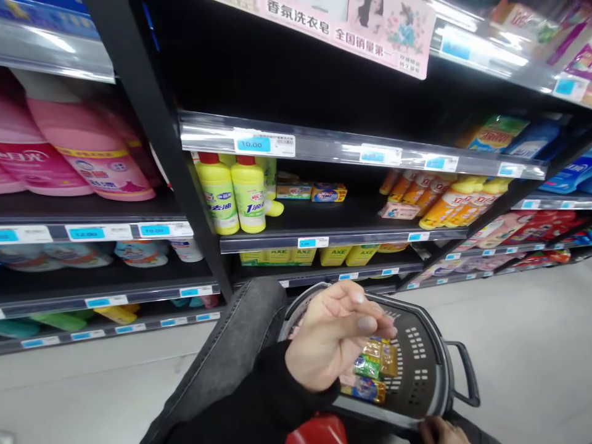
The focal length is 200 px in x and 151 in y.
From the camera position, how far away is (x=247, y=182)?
38.3cm

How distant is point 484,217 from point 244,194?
0.735 metres

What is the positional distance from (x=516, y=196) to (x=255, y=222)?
28.68 inches

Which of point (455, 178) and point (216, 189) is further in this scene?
point (455, 178)

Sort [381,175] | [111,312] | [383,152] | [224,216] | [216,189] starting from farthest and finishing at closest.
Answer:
[111,312], [381,175], [224,216], [216,189], [383,152]

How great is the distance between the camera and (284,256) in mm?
691

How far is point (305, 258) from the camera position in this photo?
69.9cm

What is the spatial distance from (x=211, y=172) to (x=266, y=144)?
0.124 meters

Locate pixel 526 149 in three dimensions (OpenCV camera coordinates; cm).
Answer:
(70.3, -29.7, 48.5)

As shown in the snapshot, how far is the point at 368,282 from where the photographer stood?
1079mm

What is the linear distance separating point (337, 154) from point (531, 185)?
0.585m

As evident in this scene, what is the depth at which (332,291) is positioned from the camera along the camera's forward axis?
19.2 cm

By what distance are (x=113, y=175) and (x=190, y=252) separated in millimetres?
370

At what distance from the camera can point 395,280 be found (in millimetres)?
999

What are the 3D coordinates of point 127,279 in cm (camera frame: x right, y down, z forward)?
(-72.1, 33.1, 102.7)

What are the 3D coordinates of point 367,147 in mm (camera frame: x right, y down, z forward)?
(114, -158, 301)

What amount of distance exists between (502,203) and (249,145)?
729mm

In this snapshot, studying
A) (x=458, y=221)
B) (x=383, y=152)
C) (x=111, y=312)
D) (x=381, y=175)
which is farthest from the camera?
(x=111, y=312)

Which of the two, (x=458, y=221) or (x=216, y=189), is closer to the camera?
(x=216, y=189)

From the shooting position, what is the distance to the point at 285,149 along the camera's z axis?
0.291 metres

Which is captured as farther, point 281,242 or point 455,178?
point 281,242

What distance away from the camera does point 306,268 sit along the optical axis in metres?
0.796

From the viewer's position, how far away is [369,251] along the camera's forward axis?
66.6 centimetres
